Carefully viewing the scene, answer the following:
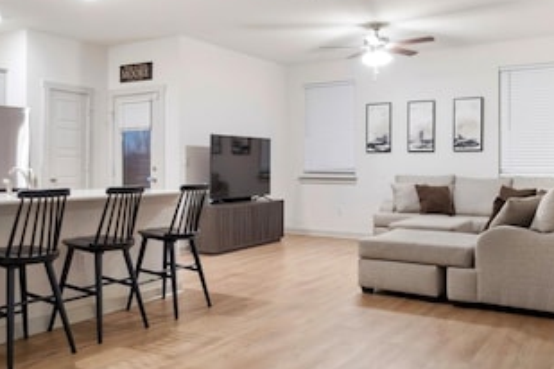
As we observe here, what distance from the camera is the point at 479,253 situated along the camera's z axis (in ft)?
15.0

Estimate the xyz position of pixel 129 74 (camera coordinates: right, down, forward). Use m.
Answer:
(-1.93, -1.43, 7.49)

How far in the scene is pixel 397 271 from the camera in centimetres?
492

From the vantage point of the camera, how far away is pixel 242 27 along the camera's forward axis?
22.4ft

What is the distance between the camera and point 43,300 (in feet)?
10.4

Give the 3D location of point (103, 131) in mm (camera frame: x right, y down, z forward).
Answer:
(-2335, -700, 7621)

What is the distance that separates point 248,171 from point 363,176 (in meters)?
1.95

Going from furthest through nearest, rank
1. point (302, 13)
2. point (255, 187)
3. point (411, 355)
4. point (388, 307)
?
point (255, 187)
point (302, 13)
point (388, 307)
point (411, 355)

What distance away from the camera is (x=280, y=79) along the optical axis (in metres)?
9.34

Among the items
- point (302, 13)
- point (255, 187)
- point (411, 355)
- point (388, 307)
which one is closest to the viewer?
point (411, 355)

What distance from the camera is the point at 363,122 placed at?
8.93 metres

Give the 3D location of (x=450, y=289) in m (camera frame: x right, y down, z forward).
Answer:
(1.34, 0.83, 4.68)

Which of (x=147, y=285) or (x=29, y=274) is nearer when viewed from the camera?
(x=29, y=274)

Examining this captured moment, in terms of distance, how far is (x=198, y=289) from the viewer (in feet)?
16.8

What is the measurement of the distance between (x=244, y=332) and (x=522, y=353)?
1662mm

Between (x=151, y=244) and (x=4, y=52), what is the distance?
150 inches

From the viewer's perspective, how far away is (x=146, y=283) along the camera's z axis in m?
4.55

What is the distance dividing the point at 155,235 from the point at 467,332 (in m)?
2.23

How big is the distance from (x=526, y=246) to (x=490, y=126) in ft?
13.3

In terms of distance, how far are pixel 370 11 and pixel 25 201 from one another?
4.23 m

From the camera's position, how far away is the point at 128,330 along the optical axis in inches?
147

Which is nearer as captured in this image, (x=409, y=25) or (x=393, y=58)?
(x=409, y=25)
